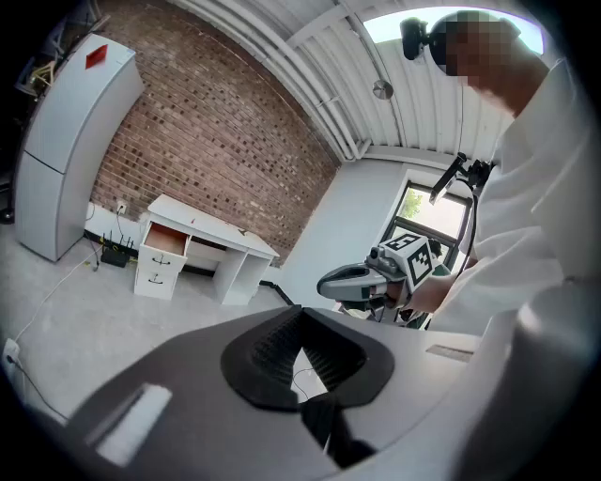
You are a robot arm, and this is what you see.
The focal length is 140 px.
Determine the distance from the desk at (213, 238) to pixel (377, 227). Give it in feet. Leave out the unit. 6.2
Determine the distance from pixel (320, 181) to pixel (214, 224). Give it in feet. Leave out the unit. 5.9
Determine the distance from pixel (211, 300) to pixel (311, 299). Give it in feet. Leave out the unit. 4.4
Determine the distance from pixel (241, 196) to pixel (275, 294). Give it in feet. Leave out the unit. 5.3
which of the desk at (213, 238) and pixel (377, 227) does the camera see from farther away pixel (377, 227)
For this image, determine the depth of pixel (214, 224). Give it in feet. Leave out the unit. 4.1
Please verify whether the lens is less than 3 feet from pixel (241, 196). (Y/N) N
